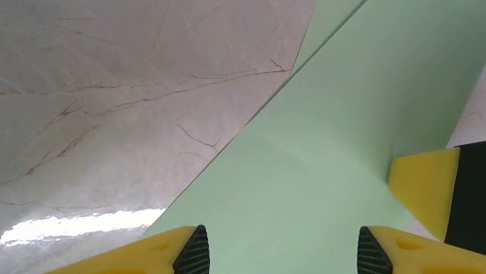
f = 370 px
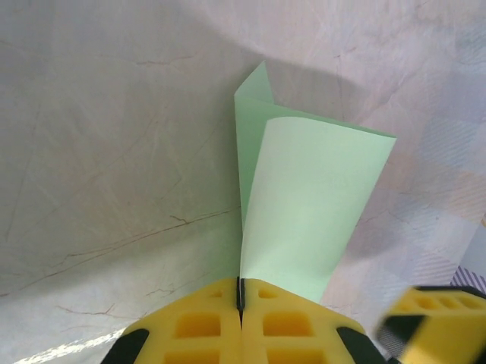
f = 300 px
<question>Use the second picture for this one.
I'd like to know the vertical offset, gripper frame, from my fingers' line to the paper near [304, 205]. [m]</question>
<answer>Up by 0.012 metres.</answer>
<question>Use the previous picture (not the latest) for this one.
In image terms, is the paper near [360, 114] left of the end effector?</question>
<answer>No.</answer>
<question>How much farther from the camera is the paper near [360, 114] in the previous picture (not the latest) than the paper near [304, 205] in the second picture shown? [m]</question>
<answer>0.060 metres.</answer>
